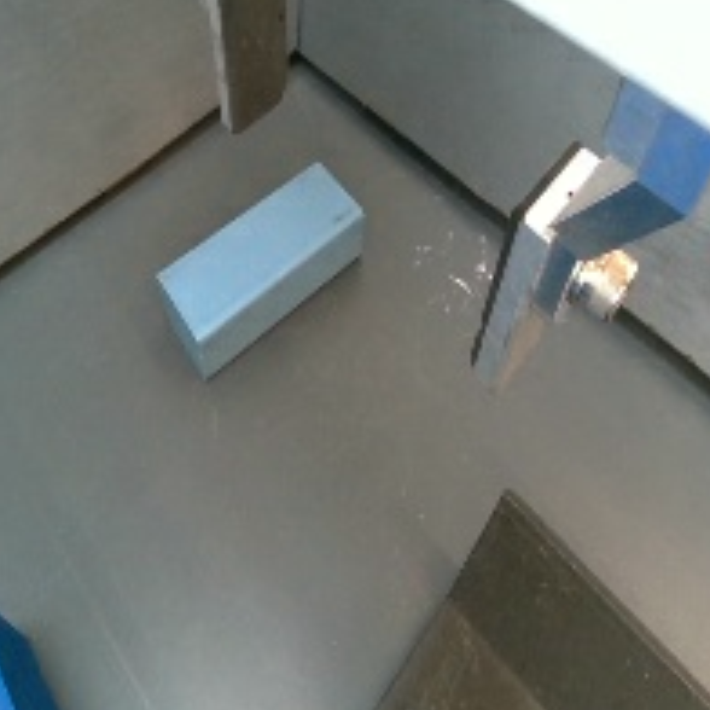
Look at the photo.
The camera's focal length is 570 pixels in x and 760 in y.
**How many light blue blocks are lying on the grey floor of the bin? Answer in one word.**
One

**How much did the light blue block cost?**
Can't tell from the photo.

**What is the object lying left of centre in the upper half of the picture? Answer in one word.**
Block

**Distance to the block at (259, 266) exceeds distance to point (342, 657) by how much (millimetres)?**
52

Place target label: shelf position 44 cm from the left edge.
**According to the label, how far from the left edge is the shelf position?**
The shelf position is 44 cm from the left edge.

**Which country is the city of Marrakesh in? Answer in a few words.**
It is in Morocco.

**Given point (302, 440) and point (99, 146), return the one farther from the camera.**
point (99, 146)

